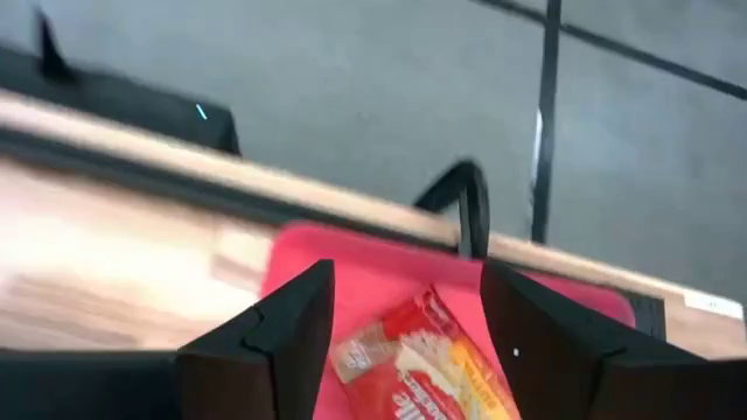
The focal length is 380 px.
If I want the fingers aimed exactly at the red-and-orange food packet at x=423, y=372, how do I shift them without going forward? A rough figure will do. Answer in a sentence.
=> Aligning the claw with the red-and-orange food packet at x=423, y=372 in the end effector's frame takes 0.02 m right and 0.15 m down.
In this picture, how far from the camera is the red-and-orange food packet at x=423, y=372? A rough figure will do. Answer in a sentence.
=> Along the camera's viewing axis, the red-and-orange food packet at x=423, y=372 is 0.27 m out.
